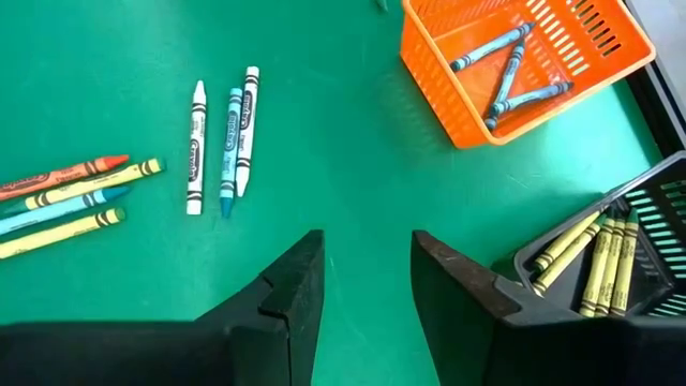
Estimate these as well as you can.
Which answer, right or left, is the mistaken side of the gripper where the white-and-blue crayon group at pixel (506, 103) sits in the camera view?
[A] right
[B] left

[B] left

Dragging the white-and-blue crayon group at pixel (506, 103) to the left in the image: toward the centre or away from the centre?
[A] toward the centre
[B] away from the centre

[A] toward the centre

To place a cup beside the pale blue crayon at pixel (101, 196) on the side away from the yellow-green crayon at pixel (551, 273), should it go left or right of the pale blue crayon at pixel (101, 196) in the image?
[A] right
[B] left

[B] left

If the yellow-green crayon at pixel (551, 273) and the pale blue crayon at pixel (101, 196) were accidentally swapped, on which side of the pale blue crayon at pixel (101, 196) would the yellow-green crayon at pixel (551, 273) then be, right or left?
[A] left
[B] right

[A] left

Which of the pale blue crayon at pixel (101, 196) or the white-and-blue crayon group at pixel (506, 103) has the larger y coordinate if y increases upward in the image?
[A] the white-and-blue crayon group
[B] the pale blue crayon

[A] the white-and-blue crayon group

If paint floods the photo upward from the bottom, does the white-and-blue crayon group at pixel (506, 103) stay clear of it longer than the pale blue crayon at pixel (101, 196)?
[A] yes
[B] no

[A] yes

